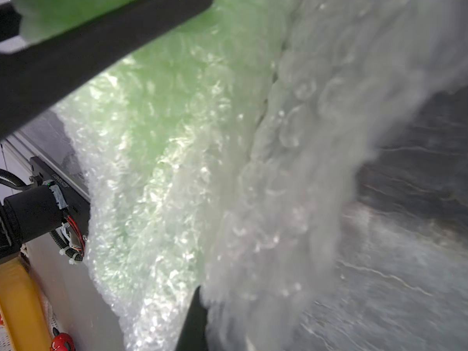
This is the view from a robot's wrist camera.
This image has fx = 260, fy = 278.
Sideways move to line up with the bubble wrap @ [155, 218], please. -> left by 0.9 inches
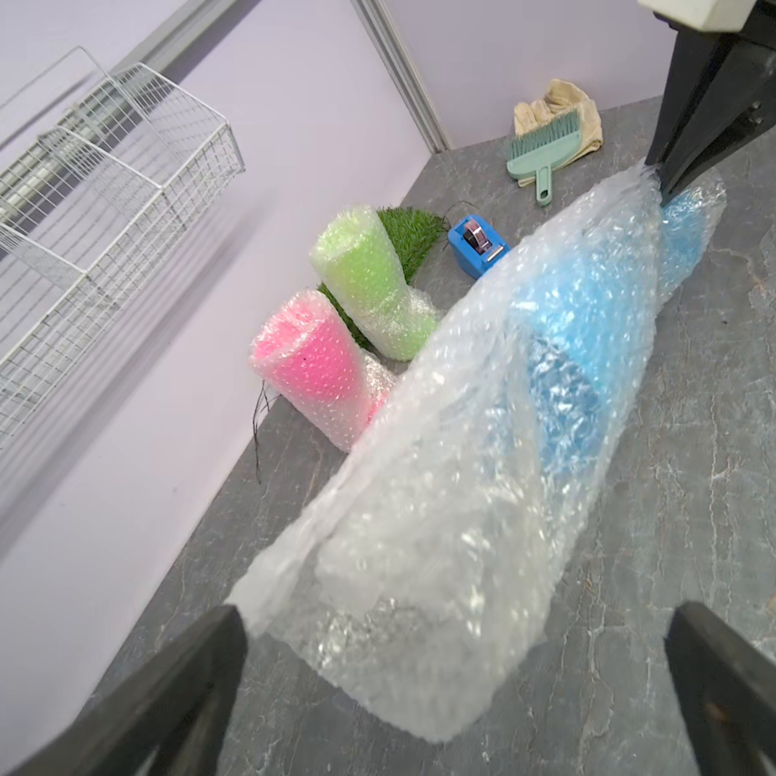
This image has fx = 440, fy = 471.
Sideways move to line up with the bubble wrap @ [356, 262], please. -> left by 3.9 inches
